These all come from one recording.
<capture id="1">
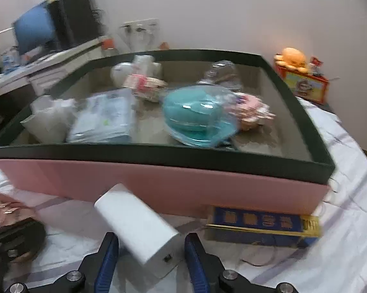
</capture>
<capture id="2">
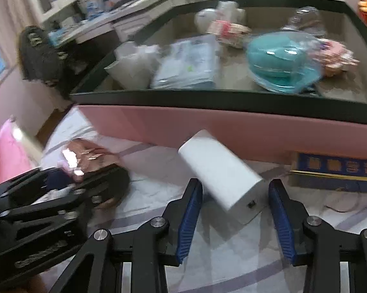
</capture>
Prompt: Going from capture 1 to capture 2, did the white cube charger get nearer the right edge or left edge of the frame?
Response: right edge

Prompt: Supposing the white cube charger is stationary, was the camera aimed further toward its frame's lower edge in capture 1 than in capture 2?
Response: no

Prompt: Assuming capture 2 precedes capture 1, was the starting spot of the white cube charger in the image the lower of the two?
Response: no

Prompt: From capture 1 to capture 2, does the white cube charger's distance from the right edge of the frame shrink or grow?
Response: shrink

